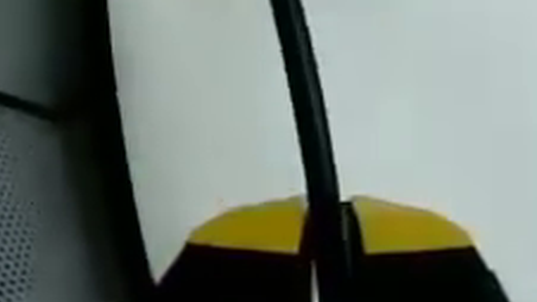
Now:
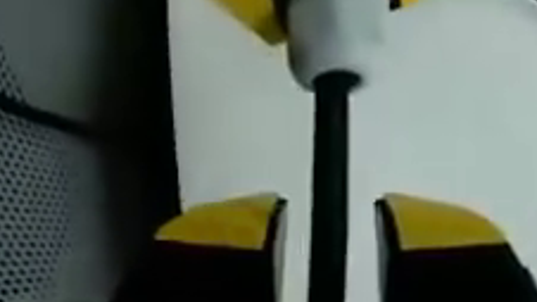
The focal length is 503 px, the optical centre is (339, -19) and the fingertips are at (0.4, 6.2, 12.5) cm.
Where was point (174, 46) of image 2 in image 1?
[111, 2]
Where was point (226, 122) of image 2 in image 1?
[169, 75]
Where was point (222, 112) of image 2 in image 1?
[164, 66]
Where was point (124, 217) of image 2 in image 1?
[87, 193]
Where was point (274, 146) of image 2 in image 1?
[217, 94]
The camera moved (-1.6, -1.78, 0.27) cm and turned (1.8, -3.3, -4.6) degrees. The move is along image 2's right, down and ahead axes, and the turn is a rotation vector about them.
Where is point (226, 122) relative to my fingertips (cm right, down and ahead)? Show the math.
Match in image 1: (169, 75)
Lens distortion: small
Corrected for the turn = (169, 75) rotated by (-1.8, 3.3, 4.6) degrees = (192, 77)
Disparity in y = 77 - 122 = -45 px
Pixels from centre = 77 - (-19) = 96 px
Depth = (focal length * move down - pixels from centre * move ahead) / disparity = (503 * (-1.78) - 96 * 0.27) / (-45) = (-895.34 - 25.92) / (-45) = -921.26 / (-45) = 20.5 cm
Right of the camera ≈ -4.8 cm
Down from the camera ≈ 6.0 cm
From the fingertips = (right, down, depth) - fingertips = (-4.8, 6.0, 20.5) - (0.4, 6.2, 12.5) = (-5.2, -0.2, 8.0) cm
Between the fingers? no
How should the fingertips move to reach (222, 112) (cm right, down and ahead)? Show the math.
Match in image 1: (164, 66)
Lens distortion: small
Corrected for the turn = (164, 66) rotated by (-1.8, 3.3, 4.6) degrees = (188, 68)
Disparity in y = 68 - 112 = -44 px
Pixels from centre = 68 - (-19) = 87 px
Depth = (focal length * move down - pixels from centre * move ahead) / disparity = (503 * (-1.78) - 87 * 0.27) / (-44) = (-895.34 - 23.49) / (-44) = -918.83 / (-44) = 20.9 cm
Right of the camera ≈ -5.1 cm
Down from the camera ≈ 5.7 cm
From the fingertips = (right, down, depth) - fingertips = (-5.1, 5.7, 20.9) - (0.4, 6.2, 12.5) = (-5.5, -0.5, 8.4) cm
Between the fingers? no
